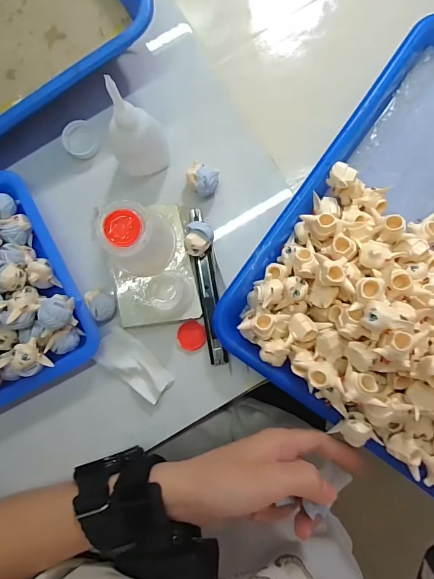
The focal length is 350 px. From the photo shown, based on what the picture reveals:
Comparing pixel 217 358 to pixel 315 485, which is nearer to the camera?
pixel 315 485

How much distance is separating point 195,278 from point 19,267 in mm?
144

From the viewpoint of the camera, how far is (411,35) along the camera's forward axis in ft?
0.952

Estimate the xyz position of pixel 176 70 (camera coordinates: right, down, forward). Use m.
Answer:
(-0.037, -0.198, 0.313)

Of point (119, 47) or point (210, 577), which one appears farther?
point (119, 47)

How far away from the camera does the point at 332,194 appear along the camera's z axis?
29.2 centimetres

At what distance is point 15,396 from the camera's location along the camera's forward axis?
10.85 inches

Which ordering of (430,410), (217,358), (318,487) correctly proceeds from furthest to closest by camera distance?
(217,358), (430,410), (318,487)

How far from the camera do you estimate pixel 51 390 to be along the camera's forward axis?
11.83 inches

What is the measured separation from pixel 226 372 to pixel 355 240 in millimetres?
151

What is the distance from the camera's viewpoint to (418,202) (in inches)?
11.90

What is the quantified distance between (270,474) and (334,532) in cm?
19.4

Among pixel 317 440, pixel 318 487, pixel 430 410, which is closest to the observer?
pixel 318 487

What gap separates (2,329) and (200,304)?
0.518 ft

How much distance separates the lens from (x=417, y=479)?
0.822ft

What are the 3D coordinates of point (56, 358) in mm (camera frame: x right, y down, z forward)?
(-132, 57, 283)

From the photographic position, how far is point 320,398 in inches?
10.55

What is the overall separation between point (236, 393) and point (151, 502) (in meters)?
0.110

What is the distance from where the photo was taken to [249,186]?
31.1cm

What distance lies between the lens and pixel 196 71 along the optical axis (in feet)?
1.025

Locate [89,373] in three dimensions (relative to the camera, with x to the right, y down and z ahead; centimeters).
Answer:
(-11.1, 7.3, 29.9)

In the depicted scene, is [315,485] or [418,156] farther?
[418,156]

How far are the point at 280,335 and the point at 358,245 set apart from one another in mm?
90
